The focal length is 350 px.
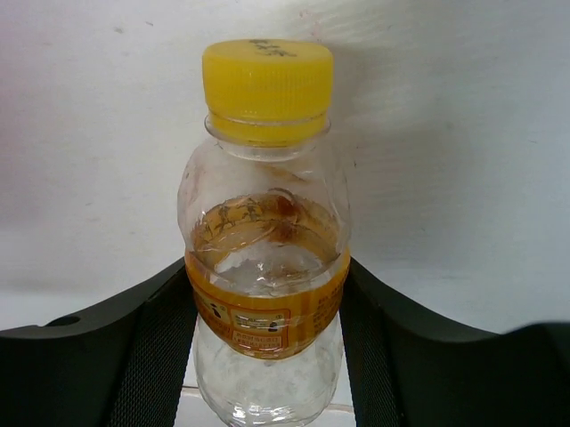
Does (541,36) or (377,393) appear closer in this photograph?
(377,393)

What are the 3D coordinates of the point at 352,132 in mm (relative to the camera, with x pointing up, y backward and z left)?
(35, -140, -27)

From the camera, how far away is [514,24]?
0.348ft

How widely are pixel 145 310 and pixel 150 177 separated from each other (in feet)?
0.359

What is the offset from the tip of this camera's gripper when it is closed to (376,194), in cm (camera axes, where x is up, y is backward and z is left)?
(2.8, -0.6, -4.7)

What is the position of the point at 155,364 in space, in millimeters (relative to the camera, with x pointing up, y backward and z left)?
(-39, -92, 34)

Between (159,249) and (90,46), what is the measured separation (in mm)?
116

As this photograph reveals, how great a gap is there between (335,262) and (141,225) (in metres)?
0.137

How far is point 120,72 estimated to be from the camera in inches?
5.77

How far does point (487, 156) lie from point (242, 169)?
0.310ft

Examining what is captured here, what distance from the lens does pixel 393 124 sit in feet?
0.440

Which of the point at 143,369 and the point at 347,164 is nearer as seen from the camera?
the point at 143,369

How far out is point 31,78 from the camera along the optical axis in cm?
15.9

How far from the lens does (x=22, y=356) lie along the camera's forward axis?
0.153 ft

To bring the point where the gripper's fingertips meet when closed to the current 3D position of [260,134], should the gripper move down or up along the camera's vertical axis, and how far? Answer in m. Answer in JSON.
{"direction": "up", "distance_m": 0.041}

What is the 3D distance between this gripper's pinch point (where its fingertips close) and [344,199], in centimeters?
4.3

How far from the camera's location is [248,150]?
10.7cm

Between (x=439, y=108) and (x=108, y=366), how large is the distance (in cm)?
12.9

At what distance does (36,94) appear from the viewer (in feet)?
0.536

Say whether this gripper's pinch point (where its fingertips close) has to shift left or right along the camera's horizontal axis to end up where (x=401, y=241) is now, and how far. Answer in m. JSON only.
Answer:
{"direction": "right", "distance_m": 0.063}

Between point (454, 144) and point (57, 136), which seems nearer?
point (454, 144)

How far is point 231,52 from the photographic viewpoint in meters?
0.102

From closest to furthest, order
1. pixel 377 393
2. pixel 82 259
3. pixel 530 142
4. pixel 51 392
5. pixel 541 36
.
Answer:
pixel 51 392 < pixel 377 393 < pixel 541 36 < pixel 530 142 < pixel 82 259

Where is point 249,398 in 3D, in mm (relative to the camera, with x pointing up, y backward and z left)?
(-68, -131, 13)

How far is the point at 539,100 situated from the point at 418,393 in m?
0.111

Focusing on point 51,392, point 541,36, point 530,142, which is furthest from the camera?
point 530,142

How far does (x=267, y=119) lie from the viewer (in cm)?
9.9
